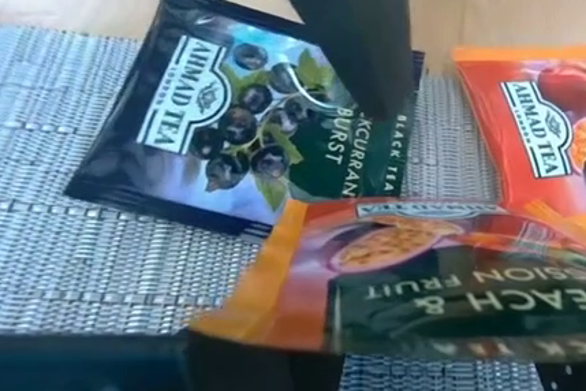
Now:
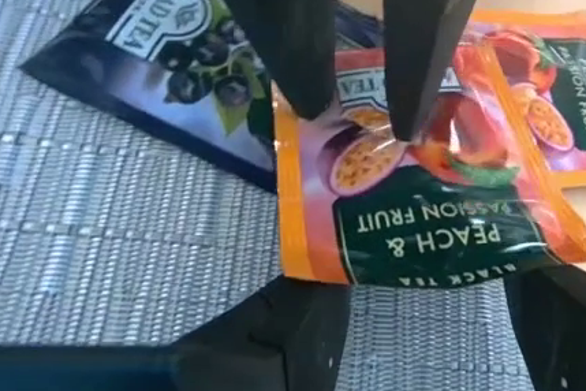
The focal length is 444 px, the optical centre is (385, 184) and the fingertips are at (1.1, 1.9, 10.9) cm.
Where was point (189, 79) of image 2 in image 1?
[225, 163]
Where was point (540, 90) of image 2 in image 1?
out of view
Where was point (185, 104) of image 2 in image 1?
[226, 189]
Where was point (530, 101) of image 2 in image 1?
out of view
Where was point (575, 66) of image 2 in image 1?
out of view
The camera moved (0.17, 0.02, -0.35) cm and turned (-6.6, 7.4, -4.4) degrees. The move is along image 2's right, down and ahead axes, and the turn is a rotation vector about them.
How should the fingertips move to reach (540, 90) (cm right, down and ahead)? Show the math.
In image 1: out of view, so can't triangulate
Depth: about 14.0 cm
Right of the camera = (x - centre x) * depth / focal length = (540 - 385) * 14.0 / 444 = 4.9 cm
Down from the camera = (y - centre y) * depth / focal length = (90 - 184) * 14.0 / 444 = -3.0 cm
From the fingertips = (right, down, depth) - fingertips = (4.9, -3.0, 14.0) - (1.1, 1.9, 10.9) = (3.8, -4.9, 3.1) cm
Is that point where the fingertips would close? no
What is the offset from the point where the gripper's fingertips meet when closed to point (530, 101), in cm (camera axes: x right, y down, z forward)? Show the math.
In image 1: out of view, so can't triangulate
Depth: about 13.6 cm
Right of the camera = (x - centre x) * depth / focal length = (530 - 385) * 13.6 / 444 = 4.4 cm
Down from the camera = (y - centre y) * depth / focal length = (101 - 184) * 13.6 / 444 = -2.5 cm
From the fingertips = (right, down, depth) - fingertips = (4.4, -2.5, 13.6) - (1.1, 1.9, 10.9) = (3.3, -4.4, 2.7) cm
Is that point where the fingertips would close? no
